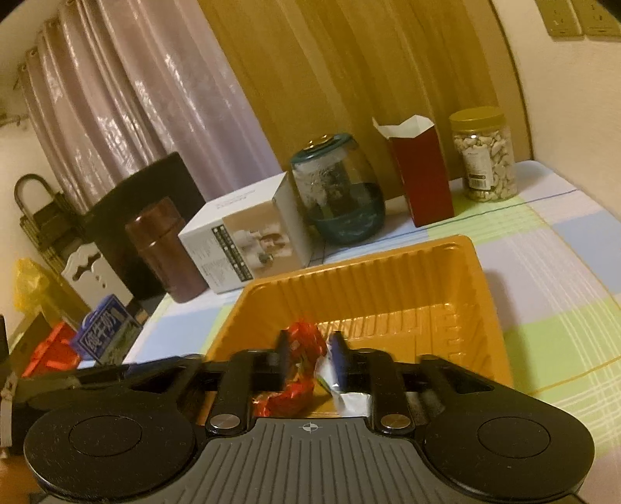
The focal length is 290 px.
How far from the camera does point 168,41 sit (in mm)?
999

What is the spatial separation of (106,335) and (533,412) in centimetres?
99.3

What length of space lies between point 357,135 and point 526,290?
0.377m

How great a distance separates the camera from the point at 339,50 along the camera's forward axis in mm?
389

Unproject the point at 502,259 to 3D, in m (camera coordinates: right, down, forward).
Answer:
(0.232, -0.011, 0.295)

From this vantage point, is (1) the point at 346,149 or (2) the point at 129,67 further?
(2) the point at 129,67

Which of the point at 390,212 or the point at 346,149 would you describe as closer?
the point at 346,149

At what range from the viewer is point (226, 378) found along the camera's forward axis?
0.076 m

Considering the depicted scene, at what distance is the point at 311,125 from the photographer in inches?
18.73

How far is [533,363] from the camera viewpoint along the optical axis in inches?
7.27

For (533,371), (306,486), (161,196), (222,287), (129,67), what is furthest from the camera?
(129,67)

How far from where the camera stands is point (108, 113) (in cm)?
120.7

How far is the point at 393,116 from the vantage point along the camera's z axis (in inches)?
17.60

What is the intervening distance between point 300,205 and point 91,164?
1.759 metres

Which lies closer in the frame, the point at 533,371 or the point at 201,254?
the point at 533,371

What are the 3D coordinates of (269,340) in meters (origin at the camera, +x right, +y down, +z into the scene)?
(-0.049, 0.089, 0.350)

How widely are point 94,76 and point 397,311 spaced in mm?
1930

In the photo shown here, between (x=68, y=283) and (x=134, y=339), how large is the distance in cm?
56.2

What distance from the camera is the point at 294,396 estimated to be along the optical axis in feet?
0.800

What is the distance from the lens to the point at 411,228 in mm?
431

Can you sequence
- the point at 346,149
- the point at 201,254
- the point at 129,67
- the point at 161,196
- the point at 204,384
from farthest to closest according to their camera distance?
the point at 129,67 → the point at 161,196 → the point at 201,254 → the point at 346,149 → the point at 204,384

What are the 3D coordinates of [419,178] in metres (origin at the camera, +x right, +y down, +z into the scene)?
(0.155, -0.127, 0.375)

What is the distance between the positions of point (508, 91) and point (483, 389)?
576 millimetres
